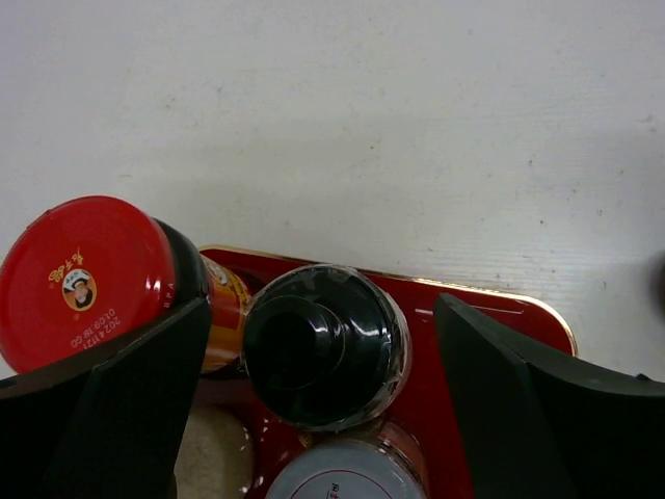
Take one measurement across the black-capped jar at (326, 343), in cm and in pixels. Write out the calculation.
Real size ≈ 6.1 cm
Opposite edges: (326, 264), (326, 431)
Size in pixels = 431 - 264 = 167 px
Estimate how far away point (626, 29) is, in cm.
27.3
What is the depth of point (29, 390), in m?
0.07
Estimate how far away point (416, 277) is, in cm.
25.3
